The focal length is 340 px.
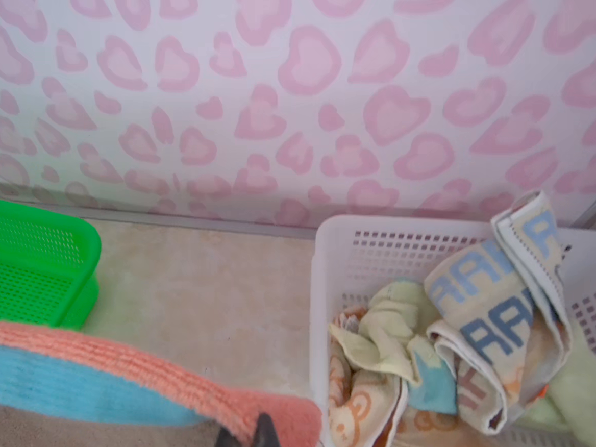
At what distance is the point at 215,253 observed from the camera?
522 millimetres

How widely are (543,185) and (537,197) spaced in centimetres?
12.4

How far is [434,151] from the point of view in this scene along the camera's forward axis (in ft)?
1.568

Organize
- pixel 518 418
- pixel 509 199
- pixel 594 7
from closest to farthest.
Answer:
pixel 594 7, pixel 518 418, pixel 509 199

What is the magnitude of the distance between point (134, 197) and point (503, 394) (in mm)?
557

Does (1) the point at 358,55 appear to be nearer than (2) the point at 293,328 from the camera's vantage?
Yes

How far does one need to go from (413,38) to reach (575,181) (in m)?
0.293

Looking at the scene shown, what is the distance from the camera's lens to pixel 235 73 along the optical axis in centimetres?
40.9

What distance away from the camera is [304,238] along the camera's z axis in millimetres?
556

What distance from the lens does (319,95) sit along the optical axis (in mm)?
428

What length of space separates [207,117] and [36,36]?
222mm

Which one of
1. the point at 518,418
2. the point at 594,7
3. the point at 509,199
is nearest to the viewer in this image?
the point at 594,7

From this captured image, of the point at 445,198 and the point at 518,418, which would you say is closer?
the point at 518,418

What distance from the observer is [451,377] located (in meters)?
0.396

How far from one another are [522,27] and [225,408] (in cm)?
43.1

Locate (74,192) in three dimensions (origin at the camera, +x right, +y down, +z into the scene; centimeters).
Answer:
(-39.9, -5.3, 55.7)

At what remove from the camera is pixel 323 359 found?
33.2 cm

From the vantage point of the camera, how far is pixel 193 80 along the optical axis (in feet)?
1.364

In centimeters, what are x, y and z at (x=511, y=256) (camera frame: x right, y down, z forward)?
(22.2, 3.5, 40.6)

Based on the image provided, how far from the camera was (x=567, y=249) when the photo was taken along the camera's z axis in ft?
1.512

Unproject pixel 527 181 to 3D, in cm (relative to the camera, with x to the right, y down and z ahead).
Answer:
(29.4, -4.9, 50.6)

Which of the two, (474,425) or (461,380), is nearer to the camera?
(474,425)

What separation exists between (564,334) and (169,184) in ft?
1.745
